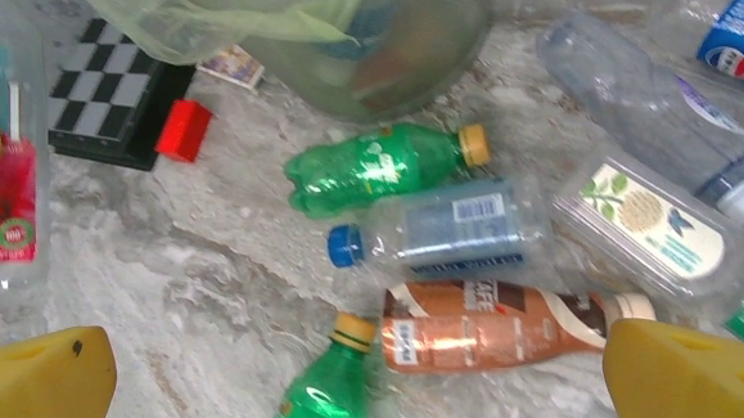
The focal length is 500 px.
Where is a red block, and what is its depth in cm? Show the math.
Pixel: (181, 136)
Edges: (173, 159), (195, 102)
Size in the image = sqrt((195 - 173)**2 + (159 - 102)**2) = 61 px
Real size ~ 6.3 cm
Depth = focal length * real size / size in the image = 500 * 6.3 / 61 = 51.6 cm
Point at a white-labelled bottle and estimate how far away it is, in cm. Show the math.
Pixel: (478, 227)
Edges: (330, 257), (548, 212)
Size in the image = sqrt((548 - 330)**2 + (257 - 212)**2) = 223 px
Real size ~ 15.9 cm
Depth = focal length * real size / size in the image = 500 * 15.9 / 223 = 35.7 cm
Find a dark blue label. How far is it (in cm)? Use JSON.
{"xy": [733, 44], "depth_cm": 32.1}
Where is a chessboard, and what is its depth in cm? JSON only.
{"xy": [113, 93], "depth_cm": 56.5}
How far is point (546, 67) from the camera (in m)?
0.391
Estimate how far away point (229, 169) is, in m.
0.507
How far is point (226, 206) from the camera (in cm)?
49.0
